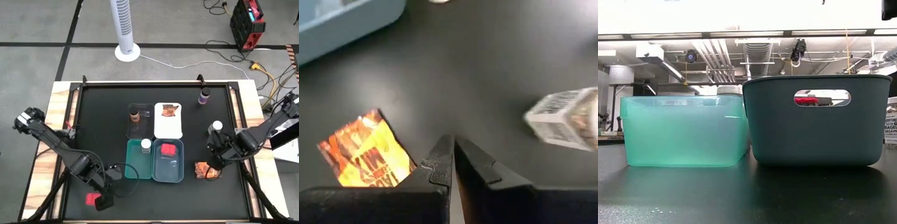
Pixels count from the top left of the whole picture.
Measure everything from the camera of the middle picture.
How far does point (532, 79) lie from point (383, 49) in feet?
0.588

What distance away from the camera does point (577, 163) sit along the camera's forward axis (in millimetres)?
248

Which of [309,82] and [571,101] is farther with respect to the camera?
[309,82]

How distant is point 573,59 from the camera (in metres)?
0.254

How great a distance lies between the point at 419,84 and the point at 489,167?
0.176 m

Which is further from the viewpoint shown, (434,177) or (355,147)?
(355,147)

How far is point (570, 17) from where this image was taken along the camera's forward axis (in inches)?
10.10

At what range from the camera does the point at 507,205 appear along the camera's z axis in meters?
0.047

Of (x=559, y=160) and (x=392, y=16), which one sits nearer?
(x=392, y=16)

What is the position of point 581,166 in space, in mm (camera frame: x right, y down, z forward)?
(158, 65, 249)

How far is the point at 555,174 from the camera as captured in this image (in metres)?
0.245

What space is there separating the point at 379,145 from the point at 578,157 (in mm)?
232

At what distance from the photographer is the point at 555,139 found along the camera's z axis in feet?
0.680

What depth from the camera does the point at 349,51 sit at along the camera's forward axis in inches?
8.85

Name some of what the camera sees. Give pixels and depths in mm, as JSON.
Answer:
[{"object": "white-capped jar", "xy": [588, 118], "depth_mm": 156}, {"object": "orange packet", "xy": [367, 155], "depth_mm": 208}]

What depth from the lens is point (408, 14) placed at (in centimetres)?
23.4

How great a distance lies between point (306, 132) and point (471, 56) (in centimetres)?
20.7

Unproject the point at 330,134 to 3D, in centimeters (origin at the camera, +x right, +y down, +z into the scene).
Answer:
(-13.2, 2.5, 21.9)
